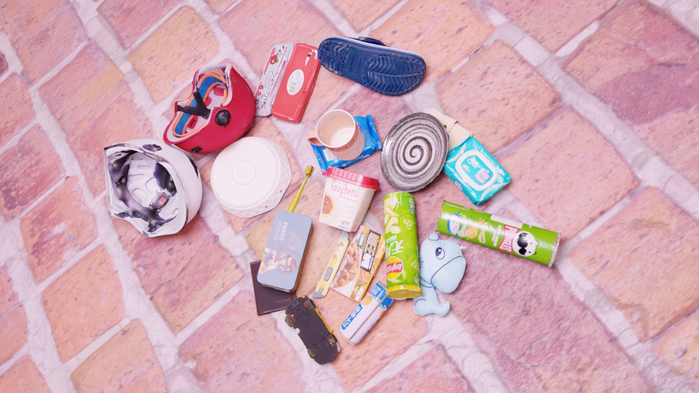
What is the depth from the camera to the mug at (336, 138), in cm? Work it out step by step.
Edges: (317, 122), (364, 147)
Physical span across the line of sight ≈ 11.4 cm
Span in the image = √((364 − 317)² + (147 − 122)²) = 53 px
Focal length ≈ 500 px
Depth = focal length × physical span / span in the image = 500 × 11.4 / 53 = 107.5 cm
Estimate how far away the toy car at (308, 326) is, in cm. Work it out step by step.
Edges: (292, 300), (331, 361)
Physical span across the line of sight ≈ 15.6 cm
Span in the image = √((331 − 292)² + (361 − 300)²) = 72 px
Depth = focal length × physical span / span in the image = 500 × 15.6 / 72 = 108.3 cm
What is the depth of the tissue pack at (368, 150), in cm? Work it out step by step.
Edges: (316, 159), (376, 129)
Physical span across the line of sight ≈ 15.3 cm
Span in the image = √((376 − 316)² + (159 − 129)²) = 67 px
Depth = focal length × physical span / span in the image = 500 × 15.3 / 67 = 114.2 cm
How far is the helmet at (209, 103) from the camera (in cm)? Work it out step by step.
Edges: (174, 108), (256, 108)
Physical span across the line of sight ≈ 19.5 cm
Span in the image = 256 − 174 = 82 px
Depth = focal length × physical span / span in the image = 500 × 19.5 / 82 = 118.9 cm
